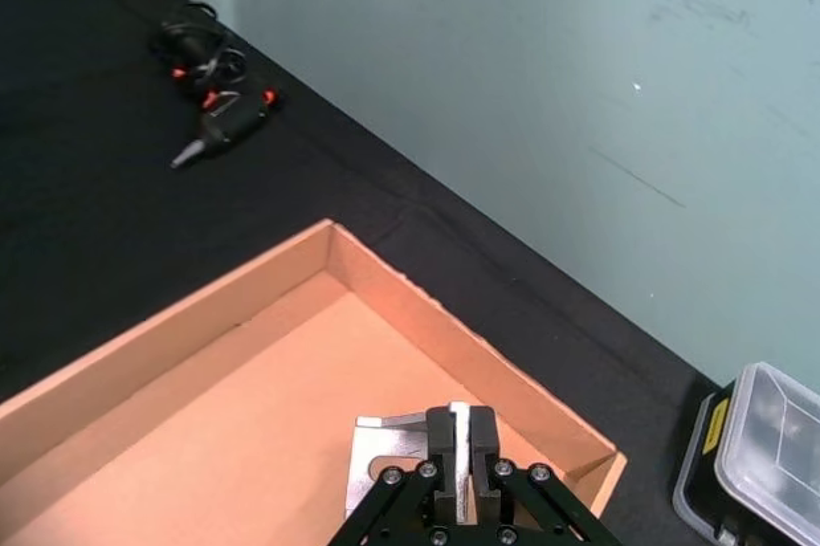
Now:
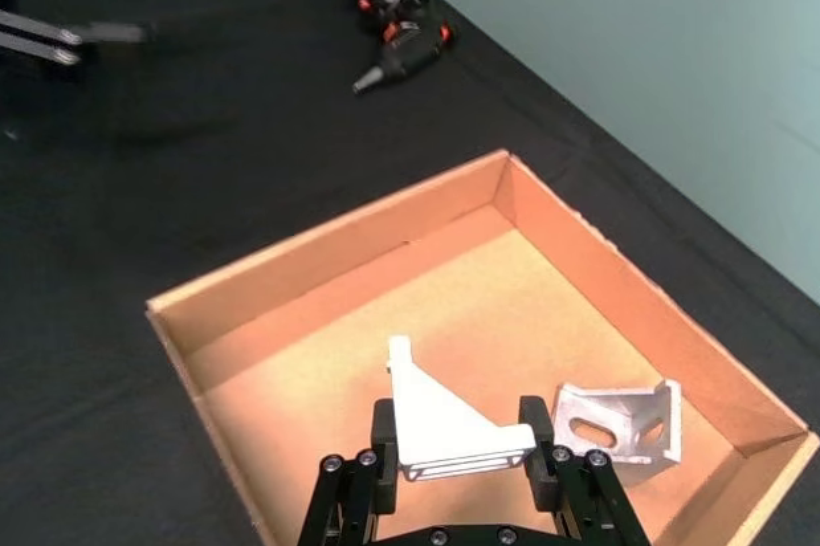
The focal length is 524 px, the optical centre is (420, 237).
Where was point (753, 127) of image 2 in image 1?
[572, 156]
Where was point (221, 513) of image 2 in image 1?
out of view
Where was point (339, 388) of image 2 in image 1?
[167, 502]
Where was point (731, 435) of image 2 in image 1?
[562, 463]
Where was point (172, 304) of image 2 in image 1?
out of view
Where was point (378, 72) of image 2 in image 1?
[198, 144]
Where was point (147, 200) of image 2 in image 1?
out of view
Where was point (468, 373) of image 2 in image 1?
[308, 454]
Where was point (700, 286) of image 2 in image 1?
[528, 322]
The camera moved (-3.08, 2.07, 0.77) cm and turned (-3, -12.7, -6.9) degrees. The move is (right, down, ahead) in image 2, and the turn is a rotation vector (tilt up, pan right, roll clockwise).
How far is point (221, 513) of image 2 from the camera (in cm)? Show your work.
In image 1: out of view, so can't triangulate
Estimated depth ≈ 19.7 cm
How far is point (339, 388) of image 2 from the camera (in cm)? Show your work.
In image 1: (167, 502)
Lens distortion: small
Without the rotation = (167, 502) rotated by (3, 12.7, 6.9) degrees = (277, 427)
Disparity in x = 277 - 339 = -62 px
Pixels from centre = 277 - 420 = -143 px
Depth = (focal length * move right - pixels from centre * move ahead) / disparity = (524 * (-3.08) - (-143) * 0.77) / (-62) = (-1613.92 - (-110.11)) / (-62) = -1503.81 / (-62) = 24.3 cm
